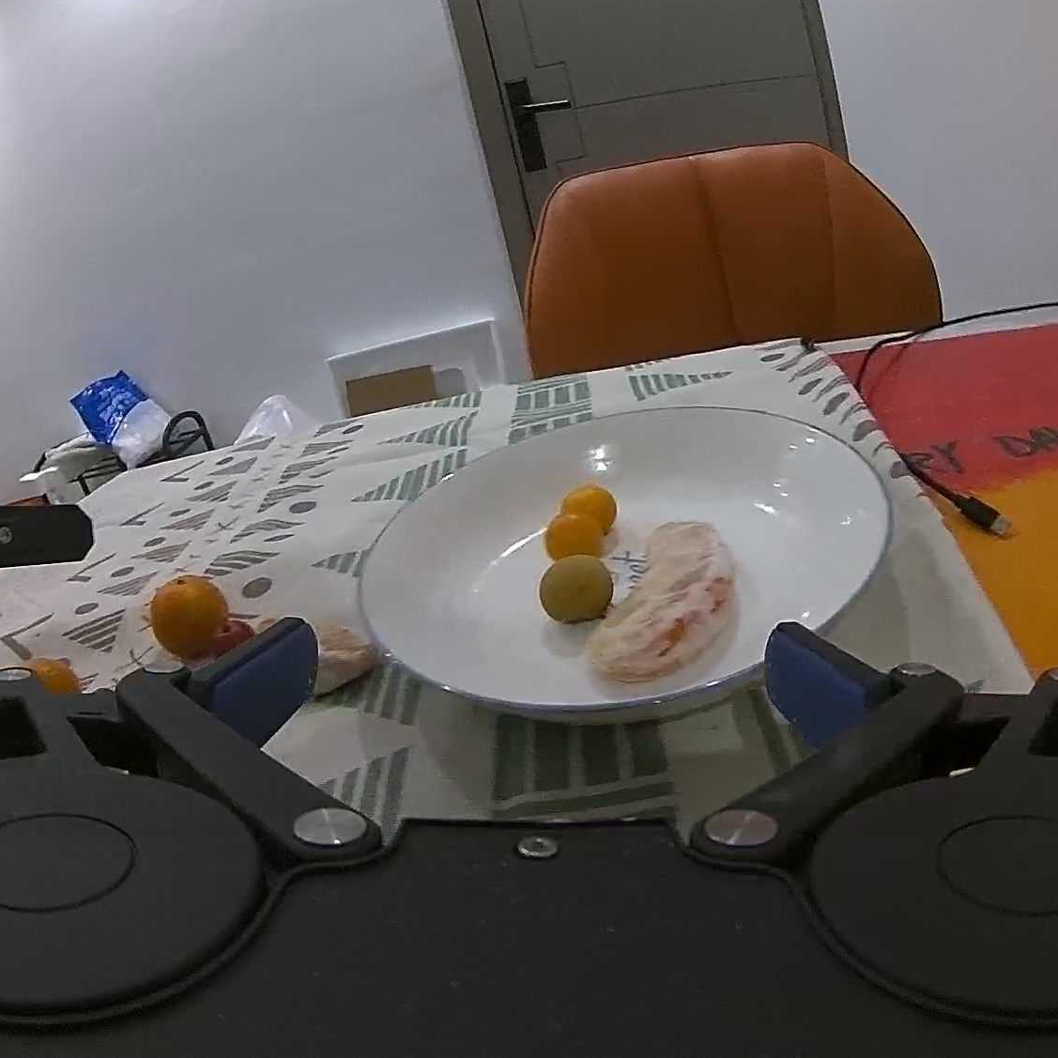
Q: Estimate the distance from the camera to the white plate. (Unit: mm) Answer in JSON.
A: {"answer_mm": 275}
Q: Is the yellow-green fruit's width under 10 mm? Answer in JSON.
A: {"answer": false}
Q: What is the distance between the white plate at column 801, row 513 and the yellow-green fruit at column 576, row 585, measured point to point in mm? Answer in JSON.
A: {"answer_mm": 99}
